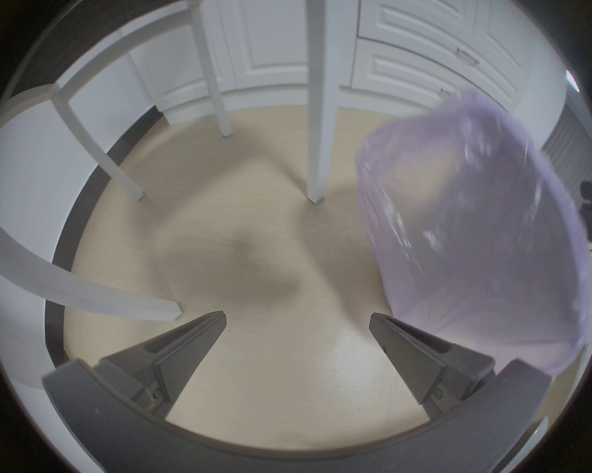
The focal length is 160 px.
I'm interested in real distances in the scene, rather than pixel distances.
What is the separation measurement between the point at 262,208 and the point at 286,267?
123 mm

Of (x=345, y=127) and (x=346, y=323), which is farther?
(x=345, y=127)

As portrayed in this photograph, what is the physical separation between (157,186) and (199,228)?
0.821 ft

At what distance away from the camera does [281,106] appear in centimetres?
50.5

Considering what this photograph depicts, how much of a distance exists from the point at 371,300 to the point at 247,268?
203 mm

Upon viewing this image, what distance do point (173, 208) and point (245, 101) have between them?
1.640ft

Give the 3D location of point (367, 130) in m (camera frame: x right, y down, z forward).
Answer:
(0.228, -0.335, 0.418)

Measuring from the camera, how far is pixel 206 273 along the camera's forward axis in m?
0.252

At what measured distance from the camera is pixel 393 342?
6.4cm

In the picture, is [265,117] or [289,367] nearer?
[289,367]

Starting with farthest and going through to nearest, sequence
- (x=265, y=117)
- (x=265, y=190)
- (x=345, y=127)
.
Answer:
1. (x=265, y=117)
2. (x=345, y=127)
3. (x=265, y=190)

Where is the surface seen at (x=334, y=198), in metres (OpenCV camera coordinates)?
(0.077, -0.076, 0.304)

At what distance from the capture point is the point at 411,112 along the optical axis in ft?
1.453

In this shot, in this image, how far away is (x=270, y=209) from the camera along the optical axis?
0.298m

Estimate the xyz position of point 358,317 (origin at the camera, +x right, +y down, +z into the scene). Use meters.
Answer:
(0.095, 0.120, 0.215)

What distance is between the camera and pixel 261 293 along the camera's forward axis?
0.236 meters

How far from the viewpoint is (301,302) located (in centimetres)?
22.8

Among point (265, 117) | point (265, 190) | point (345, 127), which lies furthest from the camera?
point (265, 117)

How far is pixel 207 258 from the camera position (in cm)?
26.2

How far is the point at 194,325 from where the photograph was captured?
0.222 ft

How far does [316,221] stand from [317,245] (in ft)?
0.153

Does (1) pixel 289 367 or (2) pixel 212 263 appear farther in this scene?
(2) pixel 212 263

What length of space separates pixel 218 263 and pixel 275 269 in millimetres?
102
